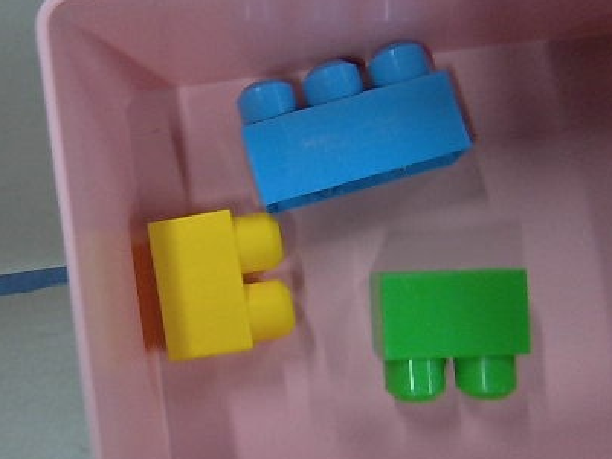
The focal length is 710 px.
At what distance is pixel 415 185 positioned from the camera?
0.348 m

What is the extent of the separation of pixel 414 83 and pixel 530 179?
0.257 ft

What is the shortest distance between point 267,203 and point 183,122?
0.224 feet

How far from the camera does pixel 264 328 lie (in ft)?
1.027

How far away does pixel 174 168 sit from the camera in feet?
1.130

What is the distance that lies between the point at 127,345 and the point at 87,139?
86 mm

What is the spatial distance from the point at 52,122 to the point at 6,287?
13.3 centimetres

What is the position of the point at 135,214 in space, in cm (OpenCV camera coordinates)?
(-8.2, -0.7, 33.4)

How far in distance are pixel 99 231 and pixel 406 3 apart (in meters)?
0.155

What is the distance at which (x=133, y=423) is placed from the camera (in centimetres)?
27.7

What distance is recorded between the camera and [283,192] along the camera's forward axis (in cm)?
31.4

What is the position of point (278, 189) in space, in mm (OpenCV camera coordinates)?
(-12, -18, 314)

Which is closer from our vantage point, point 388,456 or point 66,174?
point 66,174

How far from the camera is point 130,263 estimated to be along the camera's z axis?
12.22 inches

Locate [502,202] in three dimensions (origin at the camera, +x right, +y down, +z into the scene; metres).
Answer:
(0.094, -0.013, 0.350)

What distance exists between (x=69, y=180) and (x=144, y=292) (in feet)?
0.340

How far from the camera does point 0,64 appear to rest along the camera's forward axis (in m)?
0.346

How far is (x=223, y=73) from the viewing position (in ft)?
1.117

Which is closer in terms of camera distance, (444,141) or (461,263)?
(444,141)

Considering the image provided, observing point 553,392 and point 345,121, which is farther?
point 553,392

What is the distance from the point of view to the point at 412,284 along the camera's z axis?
310 millimetres

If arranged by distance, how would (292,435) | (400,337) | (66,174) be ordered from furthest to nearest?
(292,435)
(400,337)
(66,174)

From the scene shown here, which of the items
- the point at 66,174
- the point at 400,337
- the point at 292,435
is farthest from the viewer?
the point at 292,435
